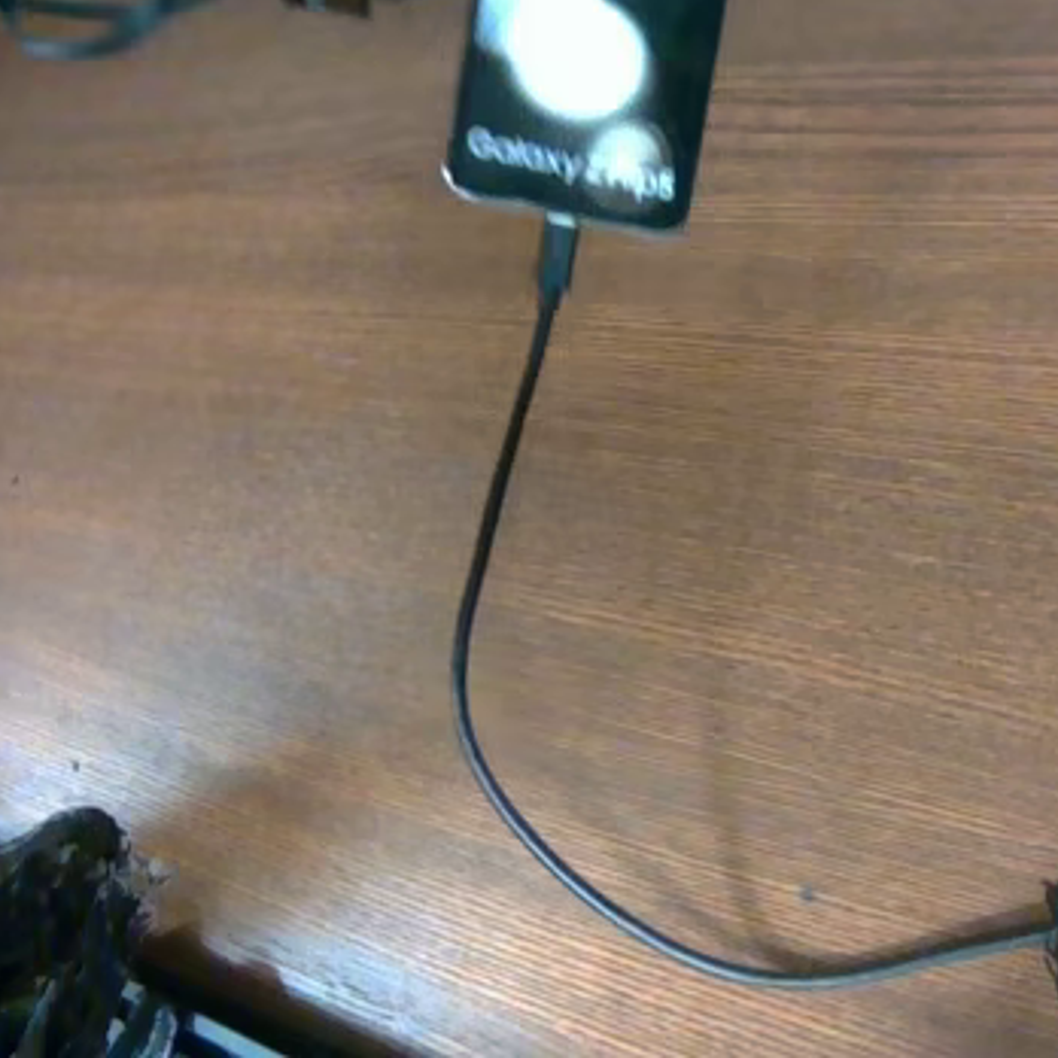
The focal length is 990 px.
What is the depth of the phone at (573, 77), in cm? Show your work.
Actual size ≈ 6.7 cm
Edges: (466, 59), (705, 100)
Apparent size = √((705 − 466)² + (100 − 59)²) = 242 px
Distance = focal length × actual size ÷ apparent size = 990 × 6.7 ÷ 242 = 27.4 cm
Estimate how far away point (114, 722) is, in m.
0.40
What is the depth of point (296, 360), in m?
0.42
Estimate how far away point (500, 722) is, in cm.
33.1
